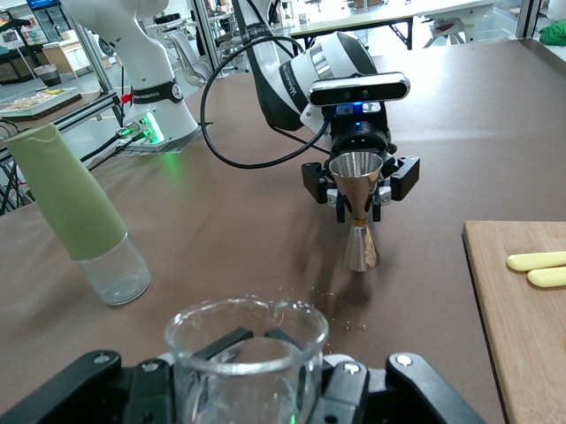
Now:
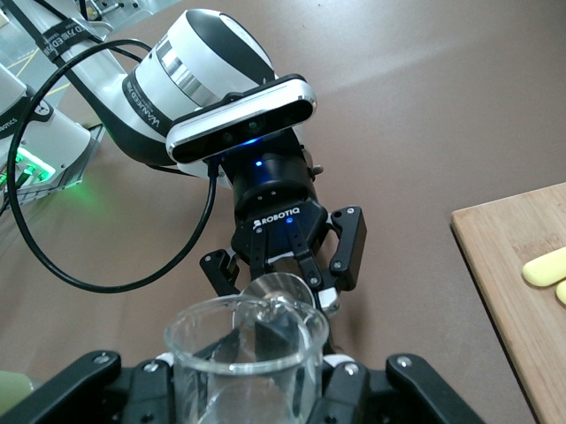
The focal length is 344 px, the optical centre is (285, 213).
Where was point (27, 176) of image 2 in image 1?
[143, 136]
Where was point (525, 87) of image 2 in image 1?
[547, 169]
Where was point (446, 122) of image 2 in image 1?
[479, 176]
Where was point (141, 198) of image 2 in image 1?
[225, 171]
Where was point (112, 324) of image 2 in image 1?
[176, 237]
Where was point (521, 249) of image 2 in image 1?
[510, 250]
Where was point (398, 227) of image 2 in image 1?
[421, 226]
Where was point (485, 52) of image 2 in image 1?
[523, 143]
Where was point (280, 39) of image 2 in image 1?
hidden
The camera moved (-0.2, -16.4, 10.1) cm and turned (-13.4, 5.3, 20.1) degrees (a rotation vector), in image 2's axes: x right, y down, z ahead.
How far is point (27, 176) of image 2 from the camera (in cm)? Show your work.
Same point in image 1: (143, 136)
Lens distortion: small
With the camera's turn undone = (143, 136) rotated by (13.4, -5.3, -20.1) degrees = (58, 109)
Shift in y = 109 - 176 = -67 px
Pixels from centre = 109 - 213 = -104 px
Depth = (focal length · move down - pixels from centre · move ahead) / shift = (344 · (-16.4) - (-104) · 10.1) / (-67) = (-5641.6 - (-1050.4)) / (-67) = -4591.2 / (-67) = 68.5 cm
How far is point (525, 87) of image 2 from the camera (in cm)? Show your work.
Same point in image 1: (547, 169)
Lens distortion: small
With the camera's turn undone = (547, 169) rotated by (13.4, -5.3, -20.1) degrees = (475, 3)
Shift in y = 3 - 87 = -84 px
Pixels from centre = 3 - 213 = -210 px
Depth = (focal length · move down - pixels from centre · move ahead) / shift = (344 · (-16.4) - (-210) · 10.1) / (-84) = (-5641.6 - (-2121)) / (-84) = -3520.6 / (-84) = 41.9 cm
